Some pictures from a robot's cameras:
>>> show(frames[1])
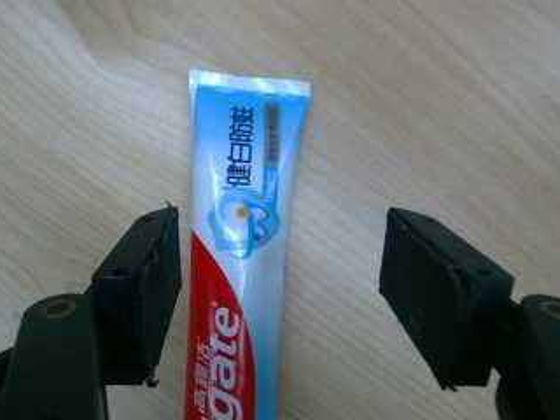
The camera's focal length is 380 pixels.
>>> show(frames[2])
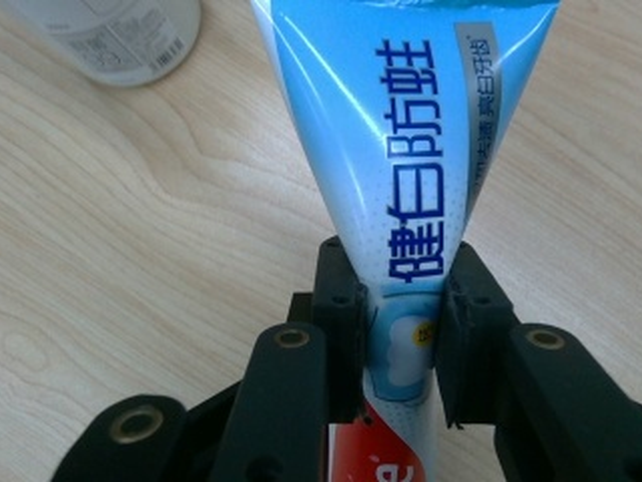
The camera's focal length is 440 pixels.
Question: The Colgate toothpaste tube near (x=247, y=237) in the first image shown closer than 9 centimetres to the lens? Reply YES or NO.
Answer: NO

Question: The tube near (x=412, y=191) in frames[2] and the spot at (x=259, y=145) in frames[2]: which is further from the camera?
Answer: spot at (x=259, y=145) in frames[2]

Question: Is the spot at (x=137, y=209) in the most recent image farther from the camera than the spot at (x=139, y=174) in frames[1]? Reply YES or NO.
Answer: YES

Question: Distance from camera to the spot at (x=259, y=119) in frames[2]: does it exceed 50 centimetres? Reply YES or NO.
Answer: NO

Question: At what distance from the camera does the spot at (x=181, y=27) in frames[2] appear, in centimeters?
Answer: 20.1

